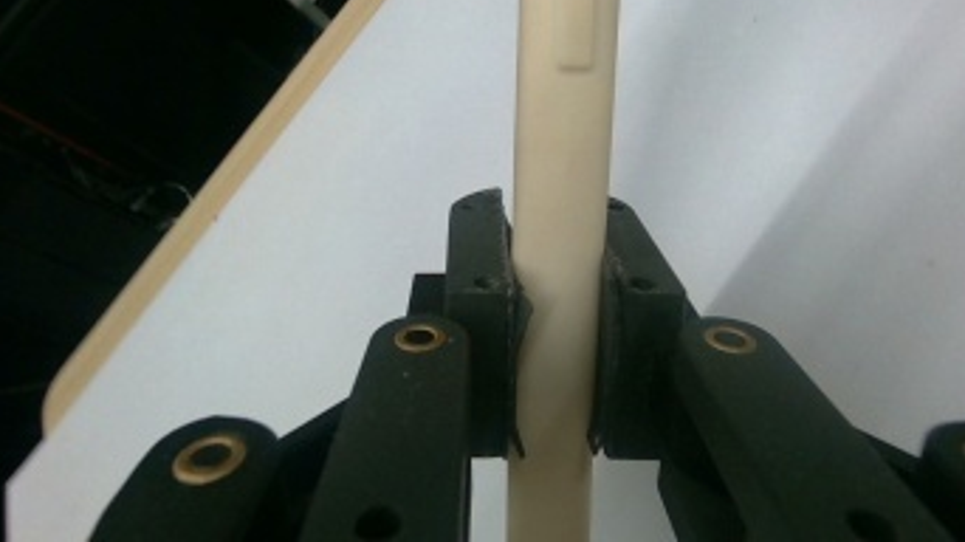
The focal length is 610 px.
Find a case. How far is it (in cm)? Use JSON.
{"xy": [568, 77], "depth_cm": 8.0}
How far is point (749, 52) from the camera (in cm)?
21.8
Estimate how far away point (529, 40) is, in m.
0.081
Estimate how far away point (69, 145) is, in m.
1.209
